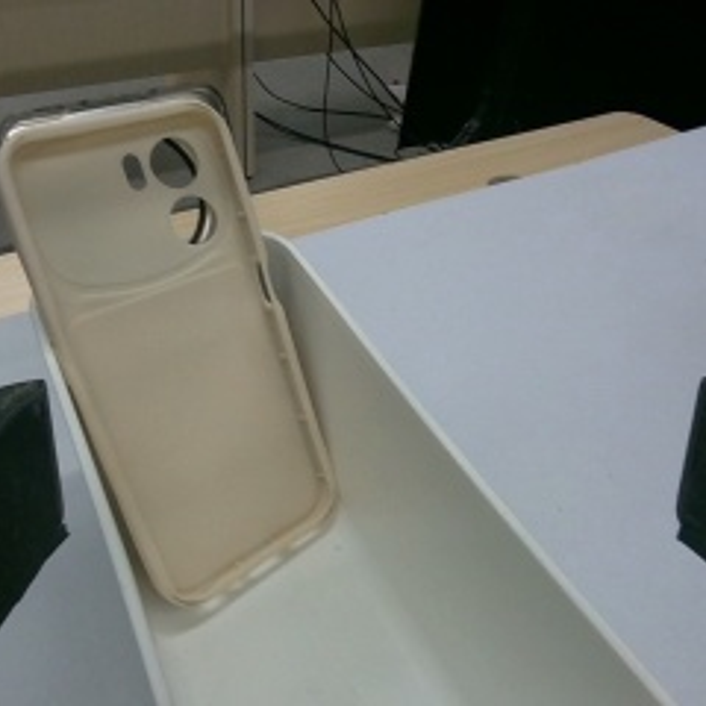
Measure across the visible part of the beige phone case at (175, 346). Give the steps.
Actual size: about 17.5 cm
Edges: (94, 109), (252, 571)
Size in pixels = sqrt((252 - 94)^2 + (571 - 109)^2) = 488 px
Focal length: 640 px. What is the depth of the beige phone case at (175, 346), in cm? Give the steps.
Distance = focal length * actual size / size in pixels = 640 * 17.5 / 488 = 23.0 cm
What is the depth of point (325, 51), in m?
1.703
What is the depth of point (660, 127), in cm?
65.2
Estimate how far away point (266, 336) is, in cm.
24.8
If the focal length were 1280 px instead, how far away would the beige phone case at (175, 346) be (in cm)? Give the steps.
Distance = focal length * actual size / size in pixels = 1280 * 17.5 / 488 = 45.9 cm
